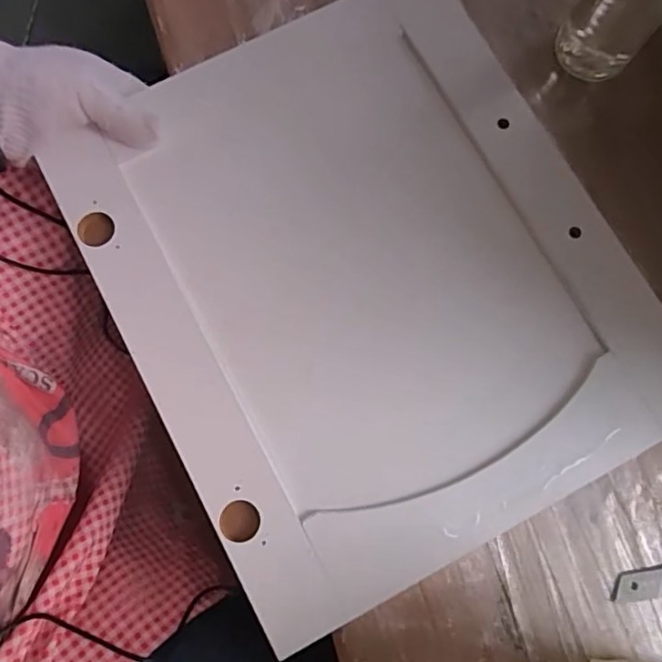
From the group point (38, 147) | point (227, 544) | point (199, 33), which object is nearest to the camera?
point (227, 544)

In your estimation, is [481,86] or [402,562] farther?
[481,86]

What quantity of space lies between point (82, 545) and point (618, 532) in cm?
38.3

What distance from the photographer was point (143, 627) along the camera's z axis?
1.316 feet

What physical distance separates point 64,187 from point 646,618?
48.6cm

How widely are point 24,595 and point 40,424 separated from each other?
12.7 centimetres

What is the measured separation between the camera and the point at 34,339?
18.05 inches

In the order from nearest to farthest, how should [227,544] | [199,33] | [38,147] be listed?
[227,544]
[38,147]
[199,33]

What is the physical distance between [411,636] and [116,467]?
0.274m

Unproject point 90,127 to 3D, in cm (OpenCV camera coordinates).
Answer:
(-17.3, -14.5, 39.1)

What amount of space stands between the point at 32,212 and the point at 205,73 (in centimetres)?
17.5

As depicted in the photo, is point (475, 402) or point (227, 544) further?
point (475, 402)

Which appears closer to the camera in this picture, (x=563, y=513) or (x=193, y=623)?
(x=563, y=513)

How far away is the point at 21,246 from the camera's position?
1.405 ft

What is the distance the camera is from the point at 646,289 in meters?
0.391

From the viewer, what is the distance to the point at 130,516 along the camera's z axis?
492 mm

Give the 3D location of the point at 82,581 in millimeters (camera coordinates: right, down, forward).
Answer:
(-193, 195, 406)

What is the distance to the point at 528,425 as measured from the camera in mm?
374

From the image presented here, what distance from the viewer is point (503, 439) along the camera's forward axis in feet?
1.217

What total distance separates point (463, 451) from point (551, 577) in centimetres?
9.7

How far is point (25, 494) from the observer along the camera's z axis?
36.4 centimetres

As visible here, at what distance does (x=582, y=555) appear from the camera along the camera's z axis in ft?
1.181

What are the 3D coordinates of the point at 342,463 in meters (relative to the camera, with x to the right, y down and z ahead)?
(0.007, 0.090, 0.365)
